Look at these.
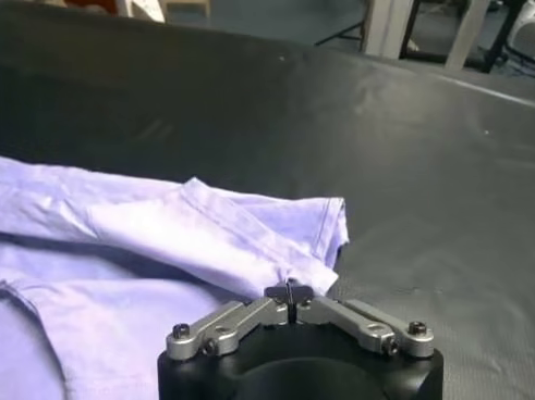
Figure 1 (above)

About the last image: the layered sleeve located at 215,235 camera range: 267 mm
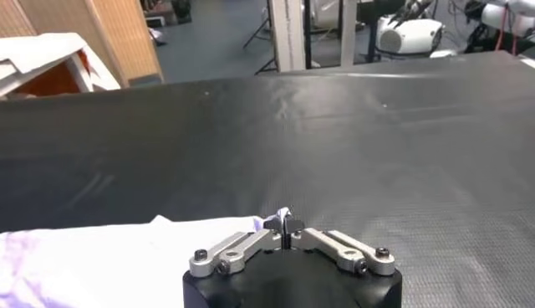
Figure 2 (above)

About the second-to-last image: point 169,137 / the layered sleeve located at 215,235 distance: 174 mm
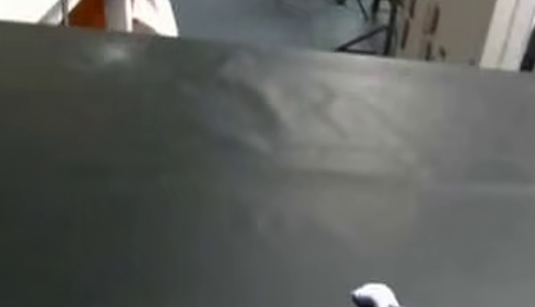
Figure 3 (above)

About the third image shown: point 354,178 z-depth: 347 mm
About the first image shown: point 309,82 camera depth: 478 mm
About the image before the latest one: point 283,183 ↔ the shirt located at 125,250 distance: 160 mm
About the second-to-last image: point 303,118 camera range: 379 mm
